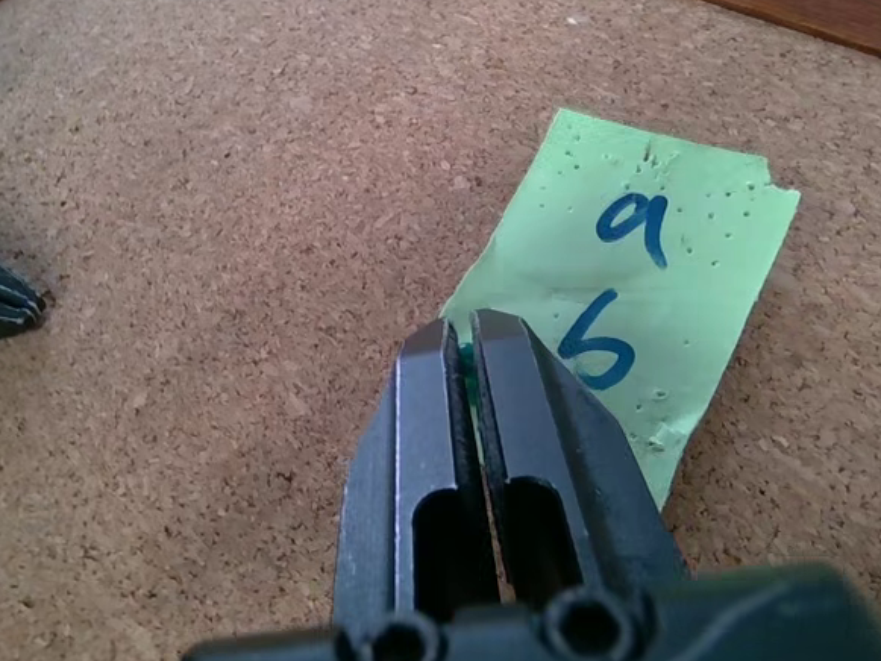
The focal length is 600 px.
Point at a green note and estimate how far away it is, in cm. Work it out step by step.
Location: (634, 290)
Endpoints: (493, 233), (736, 344)
Span in pixels = √((736 − 493)² + (344 − 233)²) = 267 px
Physical span ≈ 5.4 cm
Distance = focal length × physical span ÷ span in pixels = 600 × 5.4 ÷ 267 = 12.1 cm
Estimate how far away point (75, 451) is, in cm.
12.5
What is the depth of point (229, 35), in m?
0.178
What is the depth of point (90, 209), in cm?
15.4
